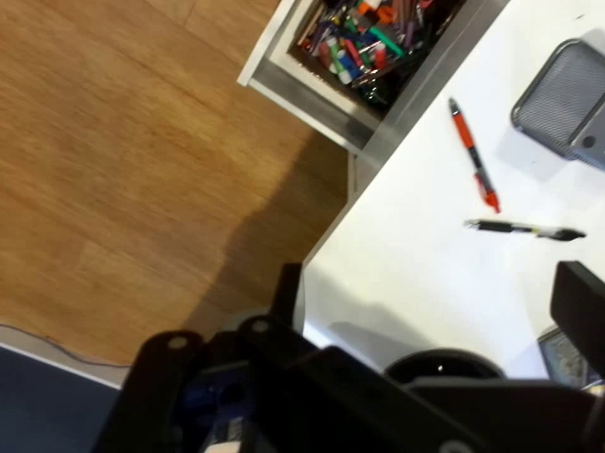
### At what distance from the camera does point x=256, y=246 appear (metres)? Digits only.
1.467

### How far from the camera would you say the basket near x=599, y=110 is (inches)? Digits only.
13.9

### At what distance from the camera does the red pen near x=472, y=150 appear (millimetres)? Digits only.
484

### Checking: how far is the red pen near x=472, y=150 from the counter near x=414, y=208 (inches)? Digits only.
3.6

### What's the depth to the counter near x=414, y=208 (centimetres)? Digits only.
52.5

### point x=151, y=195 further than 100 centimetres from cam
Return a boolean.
True

